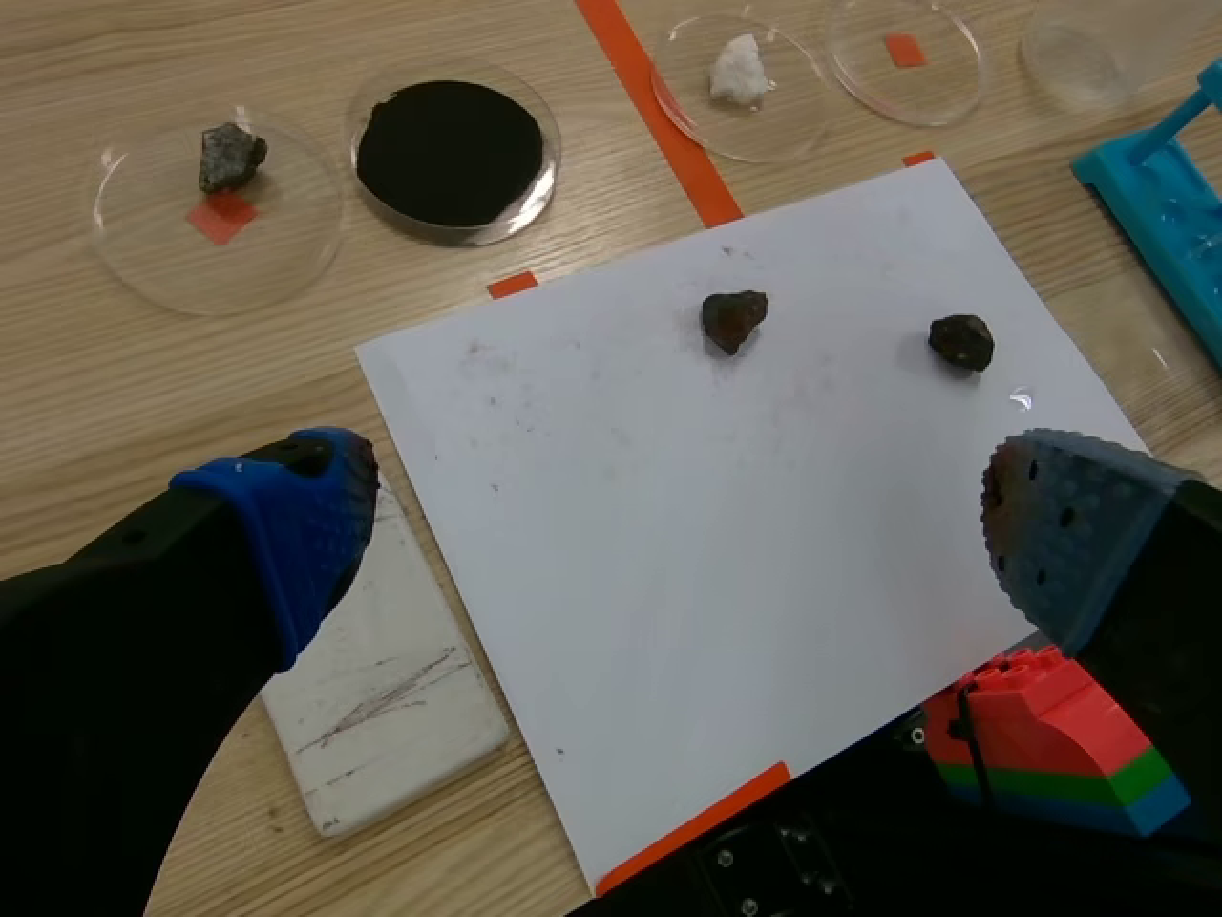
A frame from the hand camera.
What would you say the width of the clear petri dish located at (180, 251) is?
about 9.1 centimeters

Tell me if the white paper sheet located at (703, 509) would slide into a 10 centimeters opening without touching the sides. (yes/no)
no

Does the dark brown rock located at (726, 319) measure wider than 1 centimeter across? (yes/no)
yes

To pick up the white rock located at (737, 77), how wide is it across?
about 2.7 centimeters

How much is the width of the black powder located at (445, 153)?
about 7.6 centimeters

